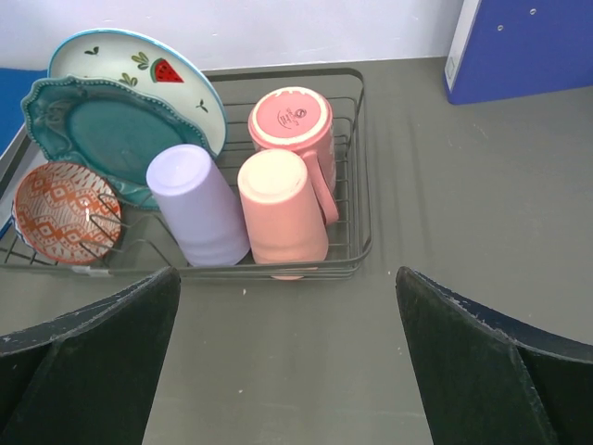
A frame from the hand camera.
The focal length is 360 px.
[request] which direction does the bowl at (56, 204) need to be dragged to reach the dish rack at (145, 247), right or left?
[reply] right
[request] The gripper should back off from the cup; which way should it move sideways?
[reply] right
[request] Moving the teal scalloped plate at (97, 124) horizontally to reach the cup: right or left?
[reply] right
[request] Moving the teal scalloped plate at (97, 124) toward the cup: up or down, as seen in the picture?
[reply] down
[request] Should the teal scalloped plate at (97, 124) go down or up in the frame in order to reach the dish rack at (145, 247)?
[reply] down
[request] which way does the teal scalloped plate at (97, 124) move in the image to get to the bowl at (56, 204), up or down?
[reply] down
